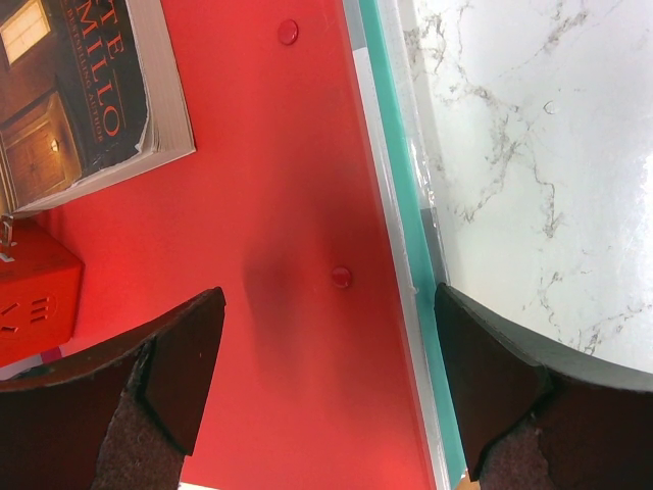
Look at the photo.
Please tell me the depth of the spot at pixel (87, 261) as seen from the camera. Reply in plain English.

It's 221 mm away.

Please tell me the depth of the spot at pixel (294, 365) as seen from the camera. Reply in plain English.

It's 162 mm away.

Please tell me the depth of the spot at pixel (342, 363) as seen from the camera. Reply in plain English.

It's 151 mm away.

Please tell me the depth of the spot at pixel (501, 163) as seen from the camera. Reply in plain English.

It's 160 mm away.

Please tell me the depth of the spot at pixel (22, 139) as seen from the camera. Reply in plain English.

It's 199 mm away.

